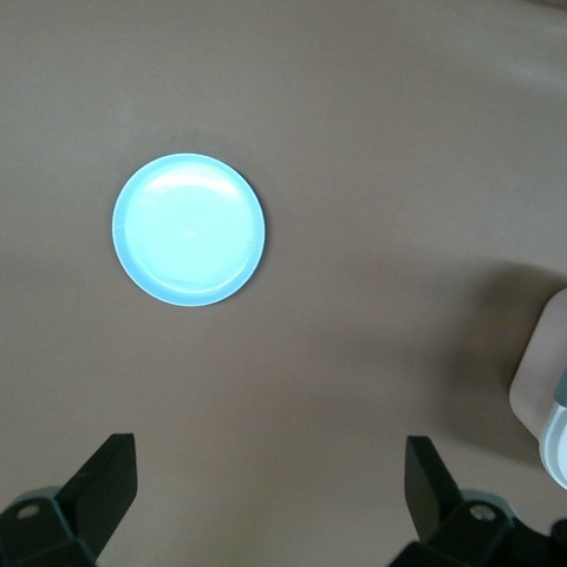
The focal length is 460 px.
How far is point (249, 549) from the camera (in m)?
0.65
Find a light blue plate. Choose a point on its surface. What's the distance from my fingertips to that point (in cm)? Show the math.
Where the fingertips would meet: pixel (270, 461), depth ~ 16.4 cm
Light blue plate: pixel (189, 230), depth ~ 57.0 cm
Ahead = object depth - fingertip depth = 57.0 - 16.4 = 40.6 cm
Right of the fingertips ~ -12.6 cm
Down from the fingertips ~ -13.4 cm
Distance = sqrt(ahead**2 + right**2 + down**2) = sqrt(40.6**2 + (-12.6)**2 + (-13.4)**2) = 44.6 cm
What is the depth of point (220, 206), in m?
0.56
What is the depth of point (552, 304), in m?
0.57
